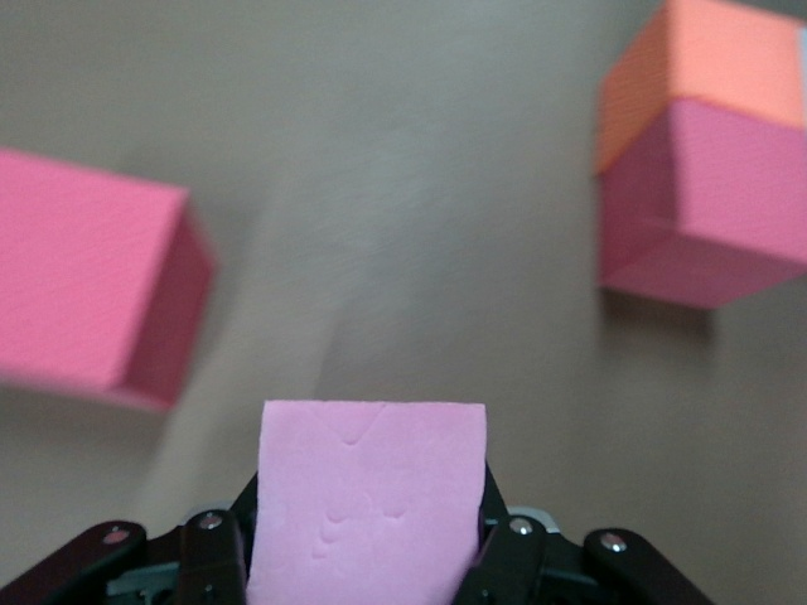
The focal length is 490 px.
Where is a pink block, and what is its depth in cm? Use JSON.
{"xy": [704, 207], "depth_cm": 17.8}
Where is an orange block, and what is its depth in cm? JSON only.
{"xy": [726, 56], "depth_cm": 20.2}
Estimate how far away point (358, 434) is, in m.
0.125
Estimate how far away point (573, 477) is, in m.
0.201
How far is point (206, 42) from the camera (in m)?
0.234
